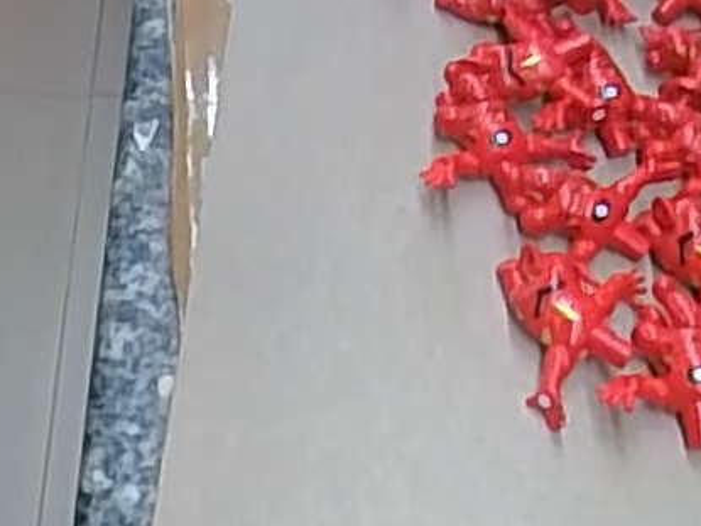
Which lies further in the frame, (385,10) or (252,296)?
(385,10)

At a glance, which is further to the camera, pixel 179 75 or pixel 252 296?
pixel 179 75

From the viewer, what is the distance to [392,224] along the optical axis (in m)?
0.335

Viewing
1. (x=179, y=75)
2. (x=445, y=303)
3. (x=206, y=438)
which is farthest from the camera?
(x=179, y=75)

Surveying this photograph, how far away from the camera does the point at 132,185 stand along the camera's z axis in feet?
1.120

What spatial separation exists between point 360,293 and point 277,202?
0.119 ft

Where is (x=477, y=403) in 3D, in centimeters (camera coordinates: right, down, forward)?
(3.2, 3.6, 31.0)

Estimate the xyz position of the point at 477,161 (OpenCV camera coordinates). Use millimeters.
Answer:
(36, -29, 342)

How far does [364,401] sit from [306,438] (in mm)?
19

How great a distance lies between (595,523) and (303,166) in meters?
0.125

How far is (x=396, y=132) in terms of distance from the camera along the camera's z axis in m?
0.351

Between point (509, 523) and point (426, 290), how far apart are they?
2.70 inches

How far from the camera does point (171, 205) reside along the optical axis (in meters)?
0.338

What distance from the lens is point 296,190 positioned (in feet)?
1.102

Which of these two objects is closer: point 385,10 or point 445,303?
point 445,303

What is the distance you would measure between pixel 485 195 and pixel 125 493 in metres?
0.131

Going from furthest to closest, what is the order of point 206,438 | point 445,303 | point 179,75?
point 179,75, point 445,303, point 206,438

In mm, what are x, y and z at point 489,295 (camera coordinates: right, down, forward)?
(37, 9, 327)

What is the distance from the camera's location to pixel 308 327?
0.313 meters

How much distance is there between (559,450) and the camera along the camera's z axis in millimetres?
305

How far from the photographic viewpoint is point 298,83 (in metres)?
0.360

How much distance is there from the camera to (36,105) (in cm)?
129.6

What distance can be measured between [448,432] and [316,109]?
0.108 meters
